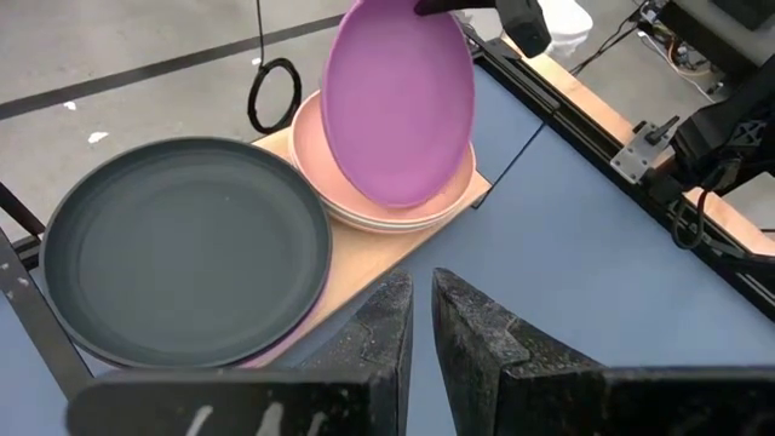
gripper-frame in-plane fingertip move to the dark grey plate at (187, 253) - left: 0.17 m, down: 0.07 m
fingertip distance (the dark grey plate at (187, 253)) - 0.25 m
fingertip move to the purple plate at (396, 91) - left: 0.01 m, up: 0.04 m, forward: 0.30 m
